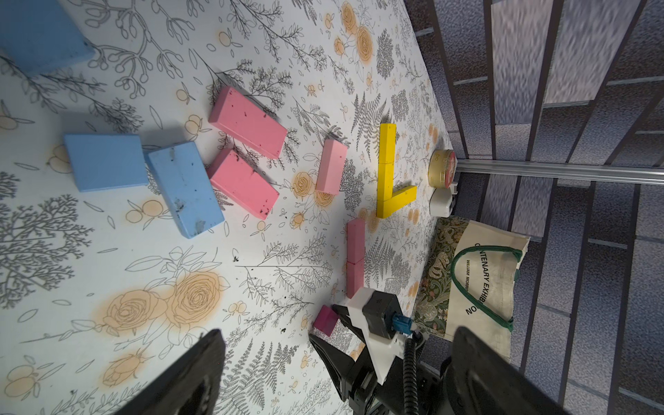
Input: gripper has to go right for the pink block at column 236, row 116?
Output: No.
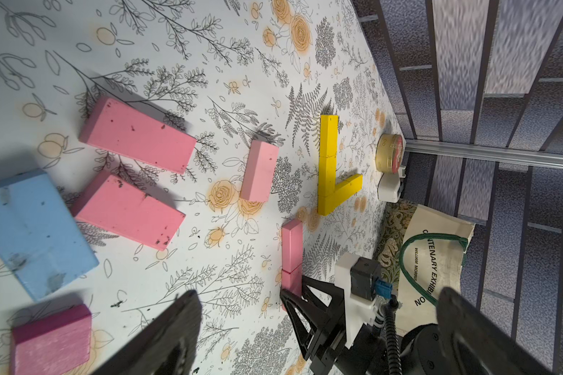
Input: gripper has to go right for the pink block at column 119, row 130?
Output: No.
